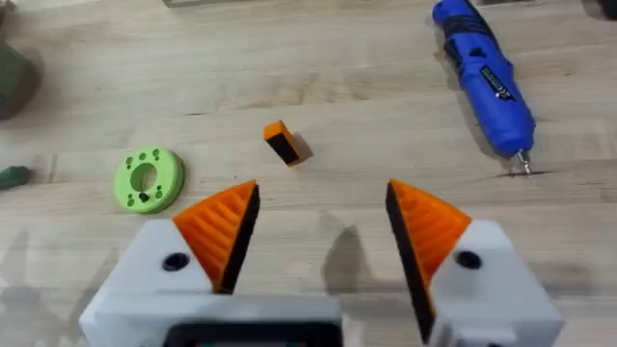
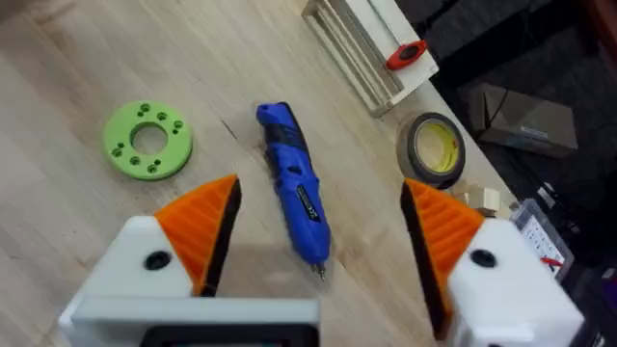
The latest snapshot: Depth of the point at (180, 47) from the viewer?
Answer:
17.1 inches
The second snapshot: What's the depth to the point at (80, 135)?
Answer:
14.9 inches
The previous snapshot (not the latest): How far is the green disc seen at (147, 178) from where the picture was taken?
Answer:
18.1 inches
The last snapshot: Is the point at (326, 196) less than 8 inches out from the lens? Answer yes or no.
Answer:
no
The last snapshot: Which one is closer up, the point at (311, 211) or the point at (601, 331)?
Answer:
the point at (311, 211)
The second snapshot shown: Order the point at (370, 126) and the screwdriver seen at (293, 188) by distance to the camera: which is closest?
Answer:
the screwdriver seen at (293, 188)
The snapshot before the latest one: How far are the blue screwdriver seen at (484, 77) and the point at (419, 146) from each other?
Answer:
3.8 inches
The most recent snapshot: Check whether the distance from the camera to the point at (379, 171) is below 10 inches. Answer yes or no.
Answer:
no
